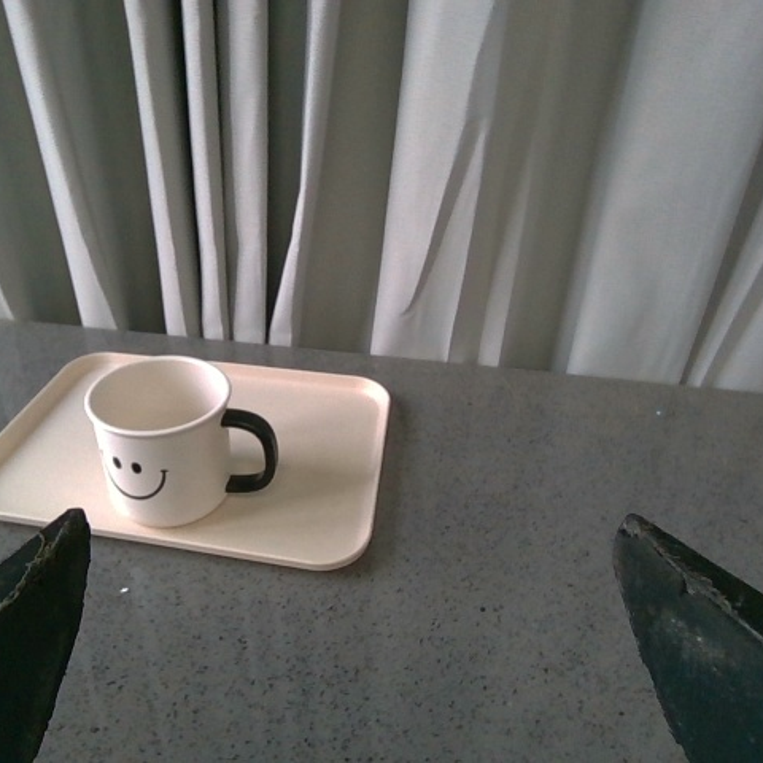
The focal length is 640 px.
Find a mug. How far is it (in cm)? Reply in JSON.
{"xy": [164, 464], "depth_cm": 39.5}
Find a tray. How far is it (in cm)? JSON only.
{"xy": [309, 520], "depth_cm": 44.3}
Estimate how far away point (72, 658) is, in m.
0.354
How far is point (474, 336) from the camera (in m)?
0.608
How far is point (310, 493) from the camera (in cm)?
46.7
